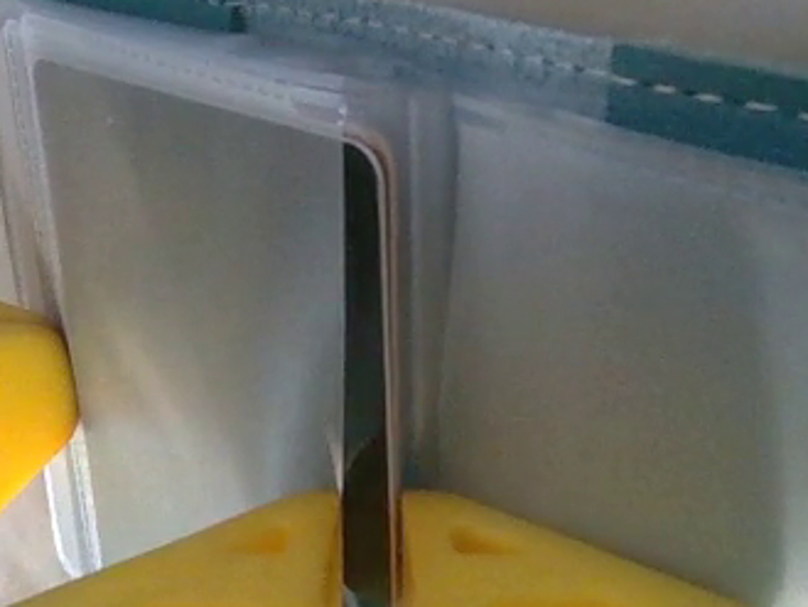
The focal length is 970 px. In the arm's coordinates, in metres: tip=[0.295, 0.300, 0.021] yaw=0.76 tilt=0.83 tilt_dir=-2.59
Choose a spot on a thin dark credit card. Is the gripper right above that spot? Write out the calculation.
Thin dark credit card: pixel (364, 313)
Going straight down, the gripper lands at: (436, 501)
Error right in the image ≈ -0.003 m
Error up in the image ≈ 0.023 m
Image right, in the arm's axes = (cos(yaw), sin(yaw)) = (cos(0.76), sin(0.76)) = (0.725, 0.689)
Image up, in the arm's axes = (-sin(yaw), cos(yaw)) = (-0.689, 0.725)
Move = error right × image right + error up × image up = -0.003 × (0.725, 0.689) + 0.023 × (-0.689, 0.725) = (-0.018, 0.015) m
New position = tip + move = (0.295, 0.300) + (-0.018, 0.015) = (0.277, 0.315) m
Length of the move = √((-0.018)² + 0.015²) = 0.023 m
Lined up (within 0.02 m)? 0.023 ≥ 0.02, so no
